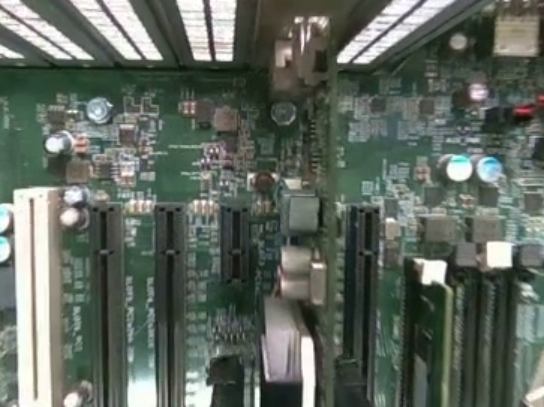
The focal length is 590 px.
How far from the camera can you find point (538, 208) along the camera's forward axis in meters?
0.196

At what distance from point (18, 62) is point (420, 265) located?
5.27 inches

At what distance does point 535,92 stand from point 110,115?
0.136 m

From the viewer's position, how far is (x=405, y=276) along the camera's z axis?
0.631 ft

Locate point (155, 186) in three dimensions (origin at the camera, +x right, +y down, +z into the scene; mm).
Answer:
(-37, -5, 186)

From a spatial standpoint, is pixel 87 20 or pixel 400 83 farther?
pixel 400 83

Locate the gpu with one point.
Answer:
(283, 346)

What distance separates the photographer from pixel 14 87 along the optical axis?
0.181m

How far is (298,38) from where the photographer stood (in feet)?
0.431

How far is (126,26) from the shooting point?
13.1cm

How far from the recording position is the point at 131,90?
0.604 feet

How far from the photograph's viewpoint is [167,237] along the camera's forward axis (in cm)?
18.6

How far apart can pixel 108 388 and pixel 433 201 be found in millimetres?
121

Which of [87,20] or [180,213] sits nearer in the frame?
[87,20]

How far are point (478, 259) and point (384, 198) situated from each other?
1.36 inches

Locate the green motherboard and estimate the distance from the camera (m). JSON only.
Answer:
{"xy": [149, 135], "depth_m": 0.185}

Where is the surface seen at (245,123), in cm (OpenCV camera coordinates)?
(-0.9, -2.5, 18.8)

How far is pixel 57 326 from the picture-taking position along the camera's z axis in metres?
0.181

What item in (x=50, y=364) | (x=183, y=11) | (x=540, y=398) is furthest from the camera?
(x=540, y=398)
